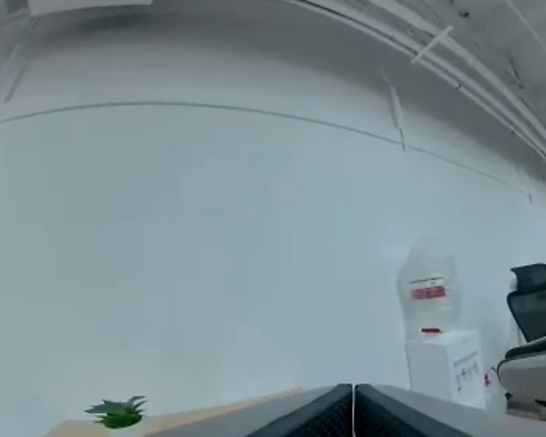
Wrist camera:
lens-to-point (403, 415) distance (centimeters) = 4.9
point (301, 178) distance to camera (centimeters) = 118.8
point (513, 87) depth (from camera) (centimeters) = 174.7
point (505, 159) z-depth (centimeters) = 200.7
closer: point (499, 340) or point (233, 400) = point (233, 400)
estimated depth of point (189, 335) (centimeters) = 84.3
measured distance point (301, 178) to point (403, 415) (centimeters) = 117.2
